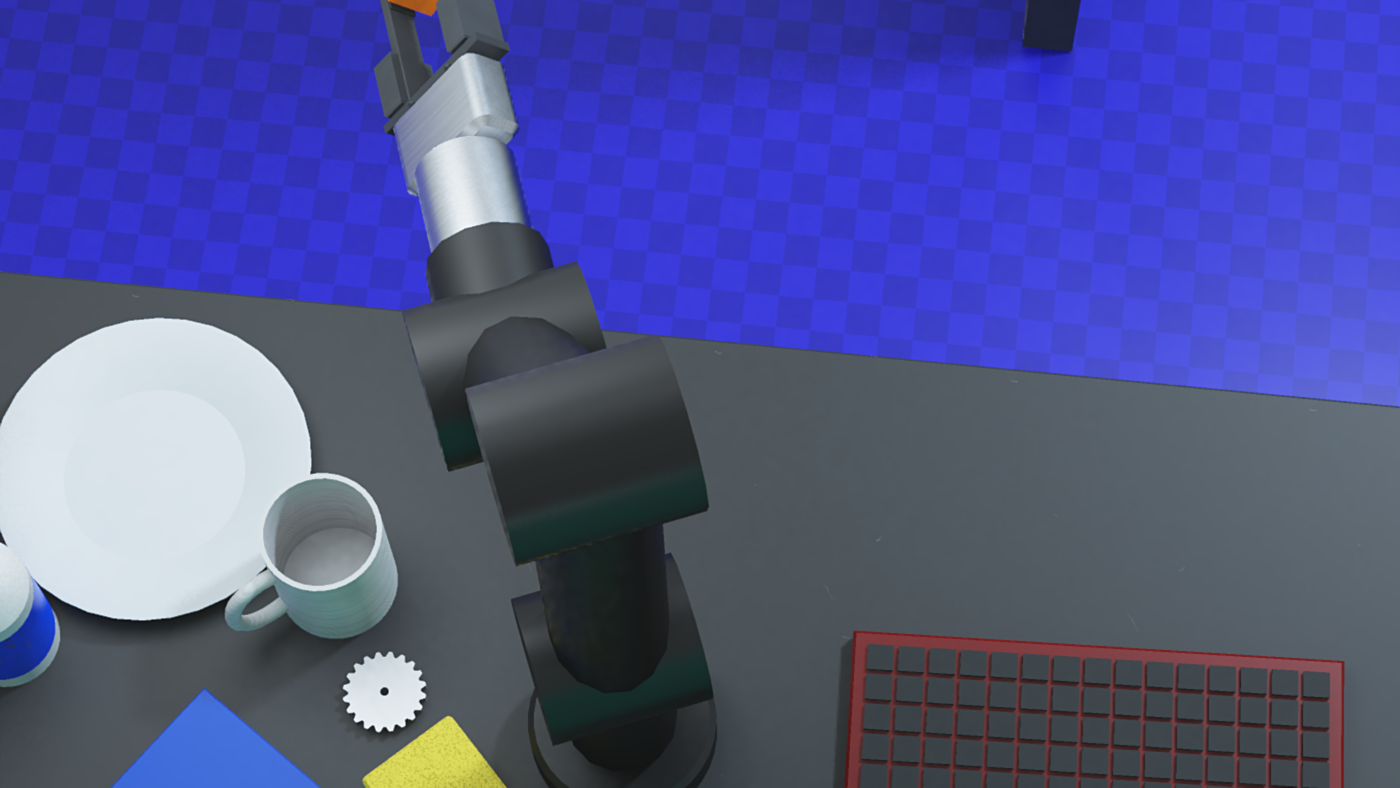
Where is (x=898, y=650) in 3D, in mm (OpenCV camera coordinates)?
(122, 158, 2139)

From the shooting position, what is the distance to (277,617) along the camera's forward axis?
214.5 centimetres

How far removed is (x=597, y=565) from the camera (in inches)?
67.25

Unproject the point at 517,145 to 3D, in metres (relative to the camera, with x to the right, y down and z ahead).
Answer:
(-0.162, -0.221, 3.098)

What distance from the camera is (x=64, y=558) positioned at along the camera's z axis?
2.173 meters

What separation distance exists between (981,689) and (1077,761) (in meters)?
0.073

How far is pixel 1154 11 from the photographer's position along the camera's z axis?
3.134 m

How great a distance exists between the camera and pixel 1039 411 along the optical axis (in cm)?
220.9

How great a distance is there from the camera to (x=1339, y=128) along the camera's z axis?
10.131 feet

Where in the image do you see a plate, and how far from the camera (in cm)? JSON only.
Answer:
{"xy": [147, 467], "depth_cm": 220.3}

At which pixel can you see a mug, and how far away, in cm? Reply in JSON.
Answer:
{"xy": [321, 560], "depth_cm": 217.8}

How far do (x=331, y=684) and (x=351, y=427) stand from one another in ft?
0.558

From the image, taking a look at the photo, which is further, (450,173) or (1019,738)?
(1019,738)

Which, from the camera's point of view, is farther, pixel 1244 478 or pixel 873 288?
pixel 873 288

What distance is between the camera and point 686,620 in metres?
1.936

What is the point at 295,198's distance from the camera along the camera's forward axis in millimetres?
3083

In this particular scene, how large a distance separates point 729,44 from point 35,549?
113.2cm

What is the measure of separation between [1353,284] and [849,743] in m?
1.077

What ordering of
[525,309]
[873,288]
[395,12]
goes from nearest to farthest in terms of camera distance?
1. [525,309]
2. [395,12]
3. [873,288]
